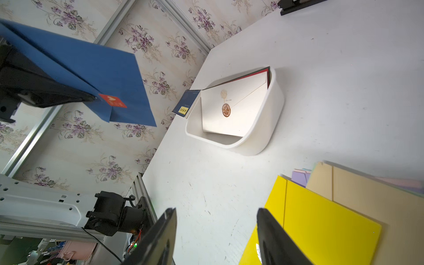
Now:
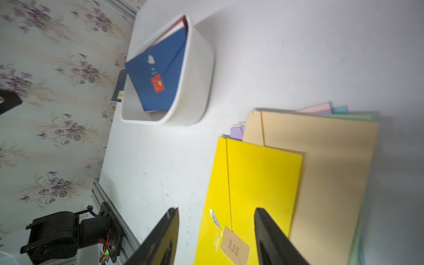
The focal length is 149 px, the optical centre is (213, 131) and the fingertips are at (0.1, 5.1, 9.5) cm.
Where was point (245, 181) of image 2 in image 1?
[304, 229]
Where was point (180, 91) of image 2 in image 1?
[254, 127]
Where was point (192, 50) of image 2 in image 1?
[270, 95]
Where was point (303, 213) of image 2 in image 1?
out of view
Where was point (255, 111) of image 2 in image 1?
[325, 164]
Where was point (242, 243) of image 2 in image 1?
out of view
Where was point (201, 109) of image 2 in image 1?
[263, 145]
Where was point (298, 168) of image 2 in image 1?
[375, 238]
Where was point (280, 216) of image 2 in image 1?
out of view
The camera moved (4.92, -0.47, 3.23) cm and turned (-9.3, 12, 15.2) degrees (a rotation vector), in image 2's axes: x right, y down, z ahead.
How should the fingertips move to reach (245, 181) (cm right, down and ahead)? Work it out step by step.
In image 1: (304, 229)
Lens distortion: small
With the camera's turn undone = (304, 229) rotated by (9.3, -12, -15.2) degrees = (276, 172)
Disparity in x = 276 - 245 = 31 px
Pixels from centre = 276 - 213 = 63 px
Depth = (focal length * move right - pixels from centre * move ahead) / disparity = (149 * 4.92 - 63 * 3.23) / 31 = (733.08 - 203.49) / 31 = 529.59 / 31 = 17.1 cm
Right of the camera ~ 3.7 cm
Down from the camera ~ 5.4 cm
From the fingertips = (right, down, depth) - fingertips = (3.7, 5.4, 17.1) - (0.1, 5.1, 9.5) = (3.6, 0.3, 7.6) cm
Between the fingers? no
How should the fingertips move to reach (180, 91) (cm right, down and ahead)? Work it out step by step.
In image 1: (254, 127)
Lens distortion: small
With the camera's turn undone = (254, 127) rotated by (9.3, -12, -15.2) degrees = (217, 97)
Disparity in x = 217 - 180 = 37 px
Pixels from centre = 217 - 213 = 4 px
Depth = (focal length * move right - pixels from centre * move ahead) / disparity = (149 * 4.92 - 4 * 3.23) / 37 = (733.08 - 12.92) / 37 = 720.16 / 37 = 19.5 cm
Right of the camera ~ -4.3 cm
Down from the camera ~ -4.9 cm
From the fingertips = (right, down, depth) - fingertips = (-4.3, -4.9, 19.5) - (0.1, 5.1, 9.5) = (-4.4, -10.0, 10.0) cm
Between the fingers? no
